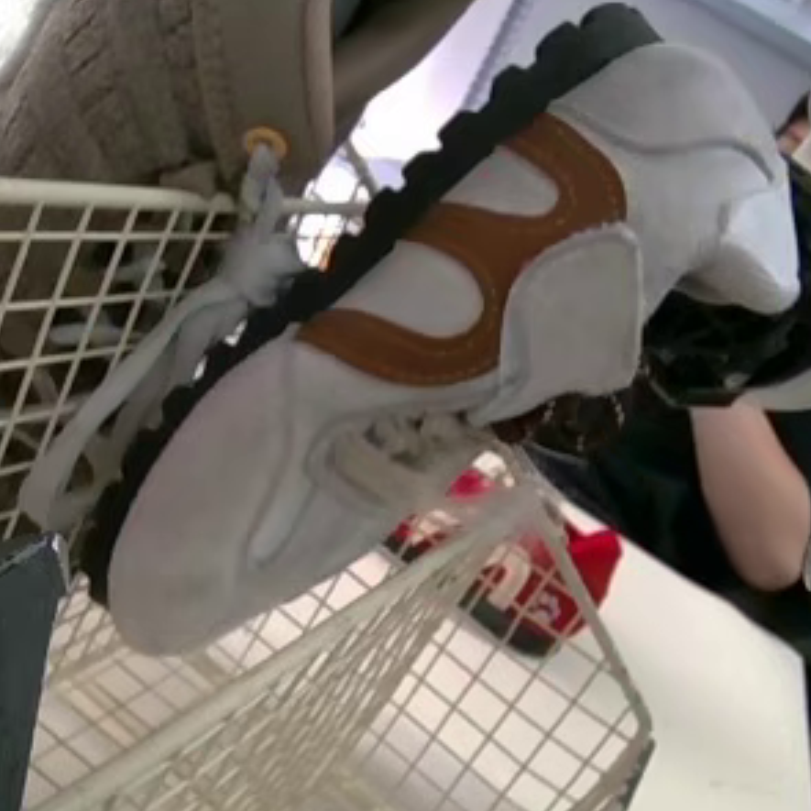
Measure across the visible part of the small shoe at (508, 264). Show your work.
Actual span ~ 14.2 cm
Opposite edges: (99, 506), (760, 116)
Apparent span = sqrt((760 - 99)**2 + (506 - 116)**2) = 767 px
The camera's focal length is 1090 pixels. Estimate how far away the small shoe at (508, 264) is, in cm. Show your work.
Depth = focal length * actual span / apparent span = 1090 * 14.2 / 767 = 20.2 cm
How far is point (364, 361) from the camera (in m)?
0.20
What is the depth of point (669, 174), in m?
0.19
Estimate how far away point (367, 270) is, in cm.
19.9
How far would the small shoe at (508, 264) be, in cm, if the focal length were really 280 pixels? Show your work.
Depth = focal length * actual span / apparent span = 280 * 14.2 / 767 = 5.2 cm
